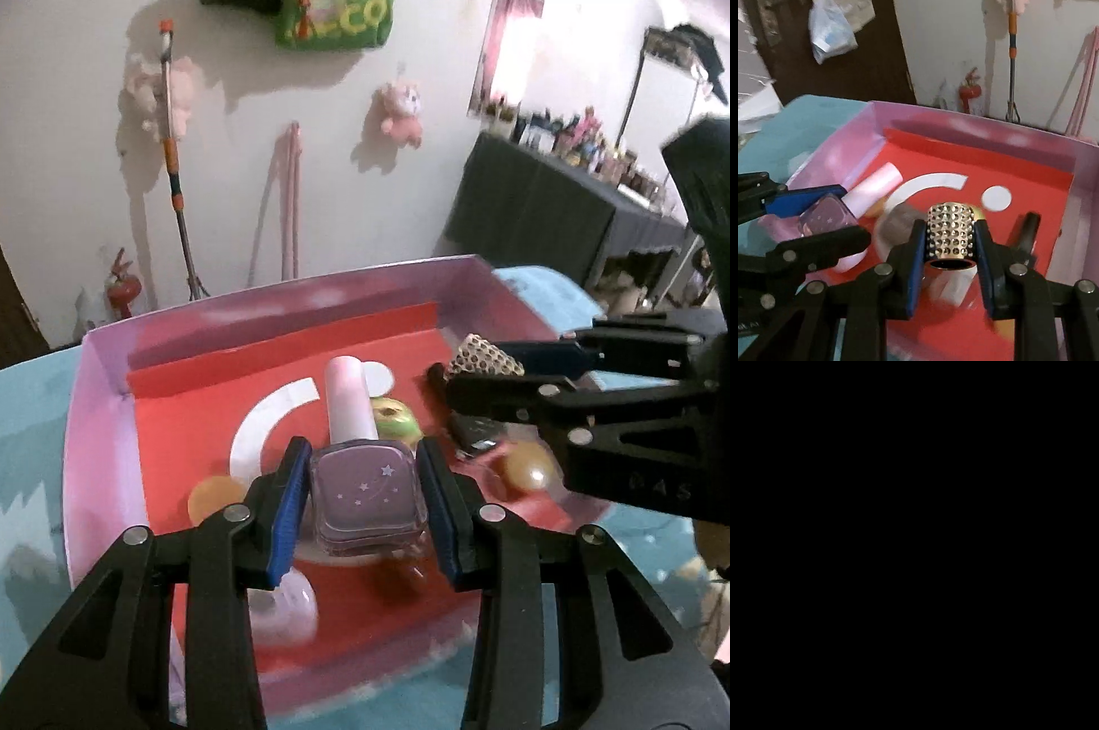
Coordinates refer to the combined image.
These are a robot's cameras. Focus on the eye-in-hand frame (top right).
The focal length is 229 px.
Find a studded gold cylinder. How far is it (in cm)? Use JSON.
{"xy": [950, 231], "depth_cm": 10.6}
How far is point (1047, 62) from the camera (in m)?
0.967
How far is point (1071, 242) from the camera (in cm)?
20.3
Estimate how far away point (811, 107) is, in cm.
47.6
